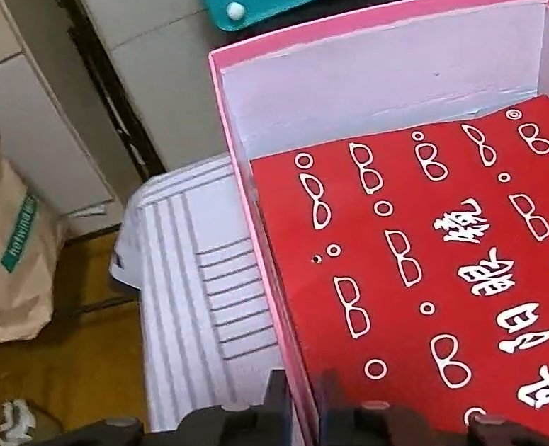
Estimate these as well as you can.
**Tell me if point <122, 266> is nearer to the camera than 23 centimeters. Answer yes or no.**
no

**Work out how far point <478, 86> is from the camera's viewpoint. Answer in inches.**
Around 12.0 inches.

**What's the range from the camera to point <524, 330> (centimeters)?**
Point <524, 330> sits about 20.2 centimeters away.

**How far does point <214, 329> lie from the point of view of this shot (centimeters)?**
Around 28.9 centimeters.

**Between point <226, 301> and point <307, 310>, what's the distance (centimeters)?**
Roughly 8.2 centimeters.

